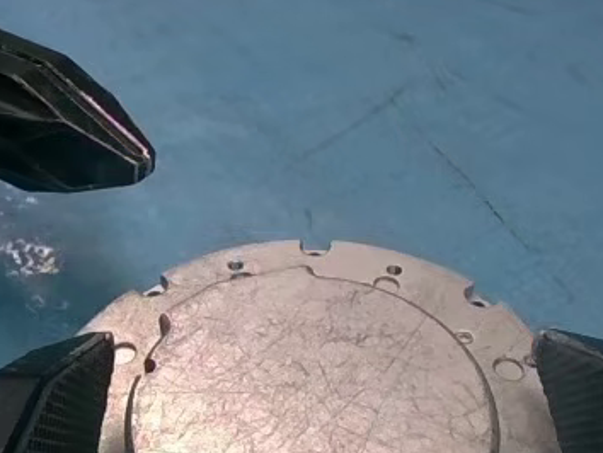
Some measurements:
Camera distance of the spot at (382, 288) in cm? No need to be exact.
12

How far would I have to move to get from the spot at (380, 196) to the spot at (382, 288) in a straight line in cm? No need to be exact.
10

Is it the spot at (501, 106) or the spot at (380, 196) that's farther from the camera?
spot at (501, 106)

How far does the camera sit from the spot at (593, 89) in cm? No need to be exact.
28

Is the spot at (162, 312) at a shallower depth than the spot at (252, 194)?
Yes.

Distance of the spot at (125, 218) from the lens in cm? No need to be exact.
21

